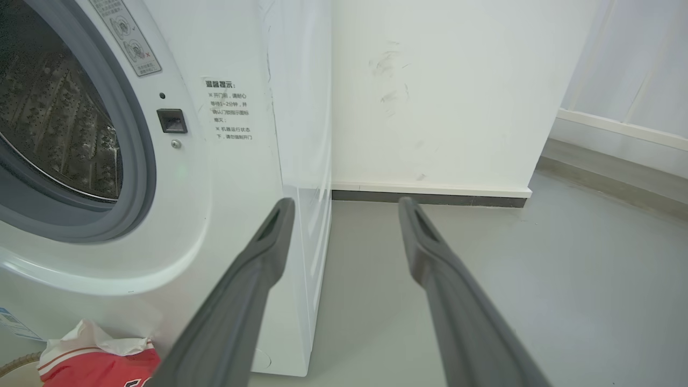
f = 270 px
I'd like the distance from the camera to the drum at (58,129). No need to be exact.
I'd say 0.52 metres.

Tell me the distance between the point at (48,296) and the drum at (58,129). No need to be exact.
I'd say 0.34 metres.

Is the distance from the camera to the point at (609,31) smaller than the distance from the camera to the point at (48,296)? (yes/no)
no

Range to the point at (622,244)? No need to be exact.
It's roughly 0.79 metres from the lens.

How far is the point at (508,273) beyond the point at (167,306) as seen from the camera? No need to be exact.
My estimate is 0.33 metres.

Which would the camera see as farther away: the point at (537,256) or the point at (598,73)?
My answer is the point at (598,73).

